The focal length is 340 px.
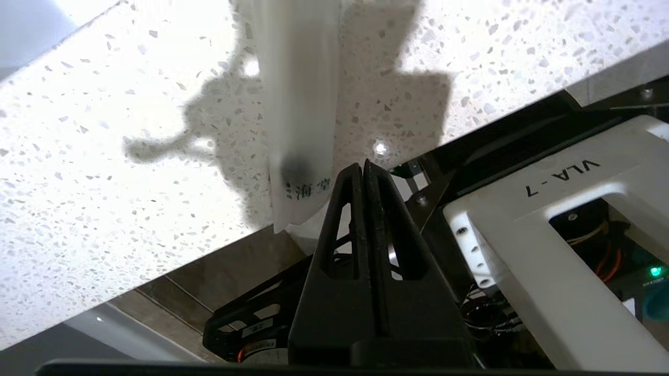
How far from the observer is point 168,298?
2.235ft

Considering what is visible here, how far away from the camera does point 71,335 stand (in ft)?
1.911

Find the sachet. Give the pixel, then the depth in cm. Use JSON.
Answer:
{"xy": [300, 104], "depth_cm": 15.0}

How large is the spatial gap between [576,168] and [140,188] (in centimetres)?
32.9

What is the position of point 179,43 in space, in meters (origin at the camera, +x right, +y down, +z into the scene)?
(-0.065, -0.062, 0.141)

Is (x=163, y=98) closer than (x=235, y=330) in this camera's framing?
Yes

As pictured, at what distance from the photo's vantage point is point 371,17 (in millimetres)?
145

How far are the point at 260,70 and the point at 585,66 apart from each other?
157 millimetres

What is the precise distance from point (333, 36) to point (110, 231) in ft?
0.546

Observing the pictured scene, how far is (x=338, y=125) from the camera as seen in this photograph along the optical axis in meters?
0.172

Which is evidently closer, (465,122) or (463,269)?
(465,122)

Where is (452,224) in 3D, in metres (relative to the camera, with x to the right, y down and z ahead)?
(0.113, 0.032, 0.326)

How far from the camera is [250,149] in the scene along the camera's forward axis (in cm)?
17.5

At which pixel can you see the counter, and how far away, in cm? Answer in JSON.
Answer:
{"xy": [104, 183], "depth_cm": 17.6}

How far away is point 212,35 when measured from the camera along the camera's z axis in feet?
0.463

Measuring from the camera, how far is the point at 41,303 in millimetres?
227

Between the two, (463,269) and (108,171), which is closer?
(108,171)

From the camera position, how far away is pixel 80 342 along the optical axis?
59.2 centimetres

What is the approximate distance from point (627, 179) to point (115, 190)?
35.4cm
